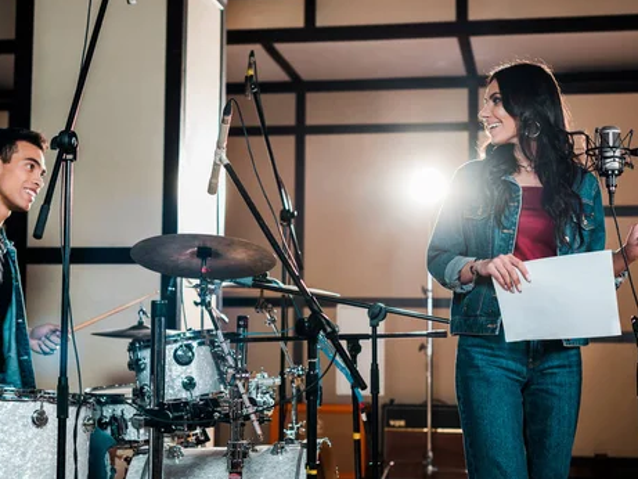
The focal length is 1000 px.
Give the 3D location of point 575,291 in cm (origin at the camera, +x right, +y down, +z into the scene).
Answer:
(67, 13, 262)

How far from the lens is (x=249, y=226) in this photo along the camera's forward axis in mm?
8925

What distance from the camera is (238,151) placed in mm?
8975

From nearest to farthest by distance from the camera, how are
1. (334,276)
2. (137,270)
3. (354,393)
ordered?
(354,393) < (137,270) < (334,276)

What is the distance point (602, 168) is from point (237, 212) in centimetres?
613

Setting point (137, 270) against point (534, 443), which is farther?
point (137, 270)

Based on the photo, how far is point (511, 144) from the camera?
2.84 meters

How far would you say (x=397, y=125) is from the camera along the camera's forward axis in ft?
28.9

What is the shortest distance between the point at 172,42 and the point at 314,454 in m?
2.84

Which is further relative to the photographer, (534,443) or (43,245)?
(43,245)

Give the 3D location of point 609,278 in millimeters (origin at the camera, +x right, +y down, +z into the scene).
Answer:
(749, 102, 2601)

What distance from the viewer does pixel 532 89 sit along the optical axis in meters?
2.82

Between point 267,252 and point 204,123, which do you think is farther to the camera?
point 204,123

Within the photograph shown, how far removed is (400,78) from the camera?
8.80 m

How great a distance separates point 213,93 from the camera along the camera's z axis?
588 centimetres

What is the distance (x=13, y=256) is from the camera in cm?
392

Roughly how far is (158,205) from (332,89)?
397cm

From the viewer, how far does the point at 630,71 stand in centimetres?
842

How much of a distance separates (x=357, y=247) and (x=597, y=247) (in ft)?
19.7

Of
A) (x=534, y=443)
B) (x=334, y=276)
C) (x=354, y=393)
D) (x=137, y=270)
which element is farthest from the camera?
(x=334, y=276)

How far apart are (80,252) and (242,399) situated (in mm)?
2074

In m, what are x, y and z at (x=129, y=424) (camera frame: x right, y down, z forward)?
(-0.72, 0.71, 3.79)

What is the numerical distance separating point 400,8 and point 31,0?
9.88 ft
